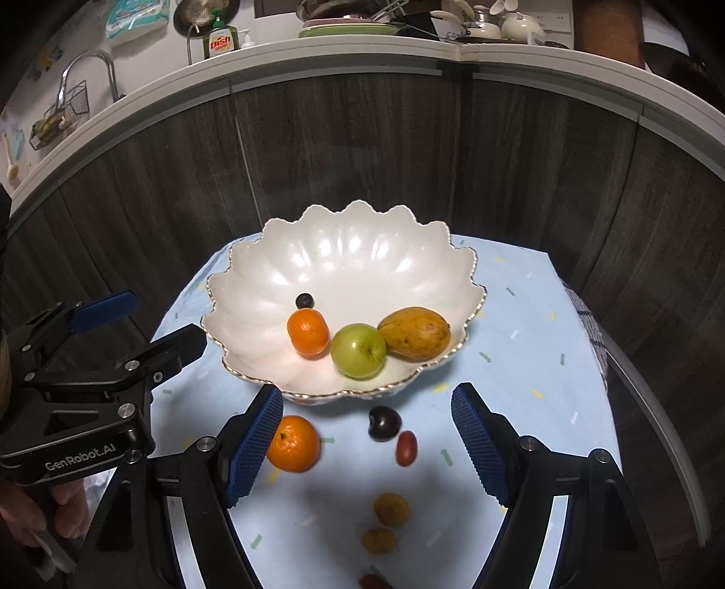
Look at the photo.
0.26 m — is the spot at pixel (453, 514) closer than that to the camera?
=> yes
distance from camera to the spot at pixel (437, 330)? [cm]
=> It's roughly 22.0 cm from the lens.
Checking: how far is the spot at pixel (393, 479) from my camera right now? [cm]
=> Its depth is about 18.9 cm.
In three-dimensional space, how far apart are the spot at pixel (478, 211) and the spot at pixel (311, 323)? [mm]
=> It comes to 470 mm.
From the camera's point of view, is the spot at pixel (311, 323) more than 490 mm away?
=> no
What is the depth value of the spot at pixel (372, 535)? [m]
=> The depth is 0.145 m.
